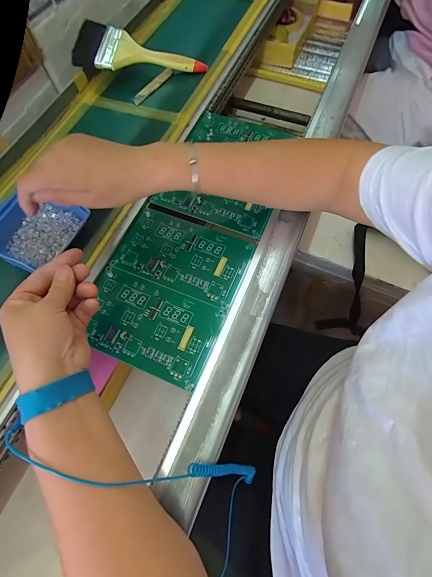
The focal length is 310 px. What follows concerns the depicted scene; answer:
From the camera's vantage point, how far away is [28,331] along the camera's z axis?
0.833 ft

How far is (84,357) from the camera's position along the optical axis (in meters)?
0.282

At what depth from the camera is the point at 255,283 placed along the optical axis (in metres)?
0.380

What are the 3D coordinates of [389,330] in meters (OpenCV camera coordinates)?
(0.176, 0.042, 0.315)

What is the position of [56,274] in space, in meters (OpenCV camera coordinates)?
(-0.158, -0.014, 0.309)

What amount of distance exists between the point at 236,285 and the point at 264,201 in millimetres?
110

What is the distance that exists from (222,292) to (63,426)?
0.221 meters

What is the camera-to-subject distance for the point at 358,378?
0.303m

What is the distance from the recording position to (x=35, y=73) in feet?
1.843

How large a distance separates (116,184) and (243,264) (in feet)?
0.588

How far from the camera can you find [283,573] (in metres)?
0.375

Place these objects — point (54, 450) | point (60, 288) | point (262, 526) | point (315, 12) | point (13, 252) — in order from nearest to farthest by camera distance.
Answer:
point (54, 450)
point (60, 288)
point (13, 252)
point (262, 526)
point (315, 12)

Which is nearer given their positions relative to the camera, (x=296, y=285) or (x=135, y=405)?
(x=135, y=405)

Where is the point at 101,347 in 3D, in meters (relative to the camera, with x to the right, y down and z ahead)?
(-0.134, 0.069, 0.365)

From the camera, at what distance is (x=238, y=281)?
39.7cm

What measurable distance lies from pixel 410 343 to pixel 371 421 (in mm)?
84

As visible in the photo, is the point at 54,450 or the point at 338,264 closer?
the point at 54,450

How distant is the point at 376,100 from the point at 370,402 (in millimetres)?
901

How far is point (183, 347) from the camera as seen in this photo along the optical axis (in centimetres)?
36.2

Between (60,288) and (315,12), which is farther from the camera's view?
(315,12)

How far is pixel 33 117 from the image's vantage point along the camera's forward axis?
0.572 metres

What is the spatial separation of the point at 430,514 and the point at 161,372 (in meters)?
0.253

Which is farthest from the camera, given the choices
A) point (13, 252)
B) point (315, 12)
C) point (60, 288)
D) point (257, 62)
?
point (315, 12)
